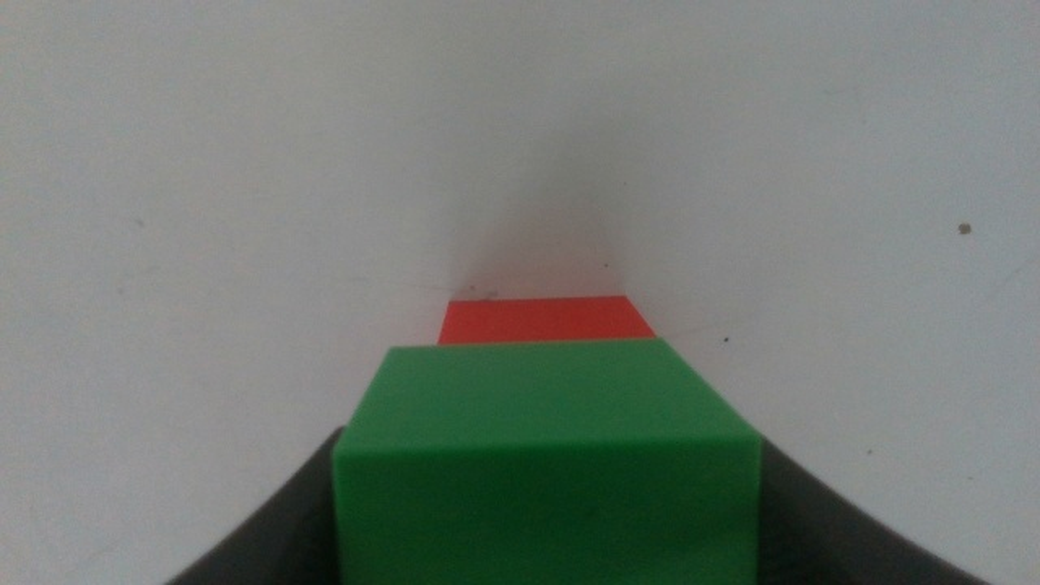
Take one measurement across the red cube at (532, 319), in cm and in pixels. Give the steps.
Real size ~ 5.1 cm
Opposite edges: (443, 323), (642, 316)
Size in pixels = sqrt((642 - 443)**2 + (323 - 316)**2) = 199 px
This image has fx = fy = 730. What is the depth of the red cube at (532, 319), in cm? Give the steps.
Depth = focal length * real size / size in pixels = 730 * 5.1 / 199 = 18.7 cm
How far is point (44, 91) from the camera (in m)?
0.18
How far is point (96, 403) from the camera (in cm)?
19.1
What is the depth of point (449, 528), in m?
0.09
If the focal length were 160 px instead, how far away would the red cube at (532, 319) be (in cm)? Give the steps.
Depth = focal length * real size / size in pixels = 160 * 5.1 / 199 = 4.1 cm
